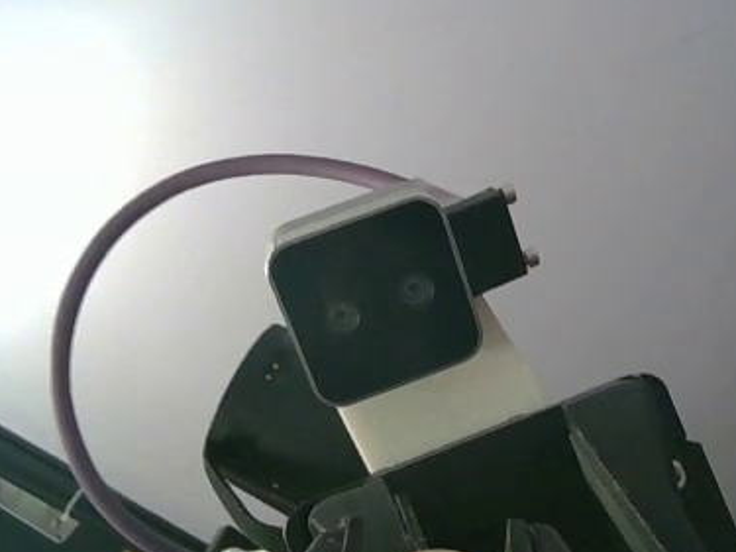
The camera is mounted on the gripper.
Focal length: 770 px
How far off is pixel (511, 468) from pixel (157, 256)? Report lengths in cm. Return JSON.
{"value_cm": 56.6}
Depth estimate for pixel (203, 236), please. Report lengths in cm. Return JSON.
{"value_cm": 68.2}
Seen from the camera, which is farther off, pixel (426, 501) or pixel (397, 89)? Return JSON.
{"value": "pixel (397, 89)"}
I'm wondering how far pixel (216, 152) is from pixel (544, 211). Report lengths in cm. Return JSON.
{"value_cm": 28.7}
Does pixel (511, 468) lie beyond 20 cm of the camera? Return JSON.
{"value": false}
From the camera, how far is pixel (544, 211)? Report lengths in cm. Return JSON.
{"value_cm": 65.3}
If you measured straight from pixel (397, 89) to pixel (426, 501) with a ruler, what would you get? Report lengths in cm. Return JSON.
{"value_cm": 51.9}
